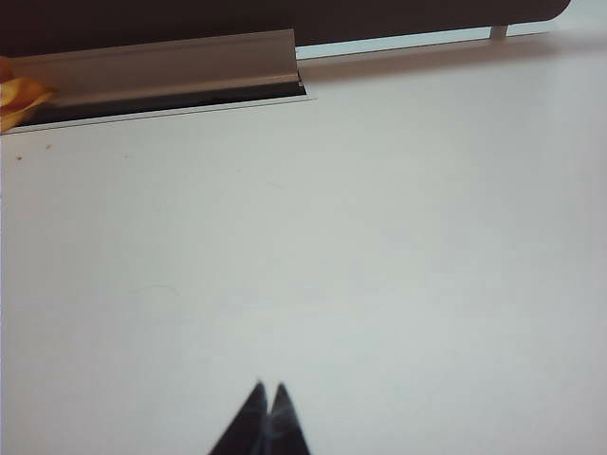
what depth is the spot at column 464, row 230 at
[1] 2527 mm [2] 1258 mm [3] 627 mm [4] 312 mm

[4]

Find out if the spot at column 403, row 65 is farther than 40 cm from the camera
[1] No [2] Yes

[2]

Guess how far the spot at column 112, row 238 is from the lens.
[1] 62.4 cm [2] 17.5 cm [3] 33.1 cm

[3]

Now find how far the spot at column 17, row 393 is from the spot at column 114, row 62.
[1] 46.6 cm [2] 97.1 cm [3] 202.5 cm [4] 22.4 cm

[1]

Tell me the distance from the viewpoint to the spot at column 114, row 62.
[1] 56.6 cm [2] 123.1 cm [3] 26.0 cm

[1]

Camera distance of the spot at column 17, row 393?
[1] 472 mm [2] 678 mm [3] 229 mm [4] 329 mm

[3]

